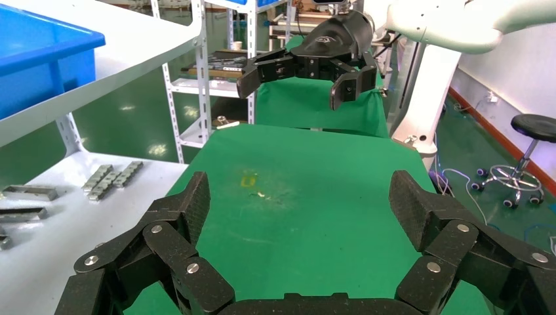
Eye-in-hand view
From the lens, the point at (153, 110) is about 272 cm away.
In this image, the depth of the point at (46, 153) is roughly 211 cm.
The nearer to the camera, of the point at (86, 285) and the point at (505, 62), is the point at (86, 285).
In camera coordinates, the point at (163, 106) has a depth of 281 cm.
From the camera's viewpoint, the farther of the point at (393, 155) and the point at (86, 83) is the point at (393, 155).
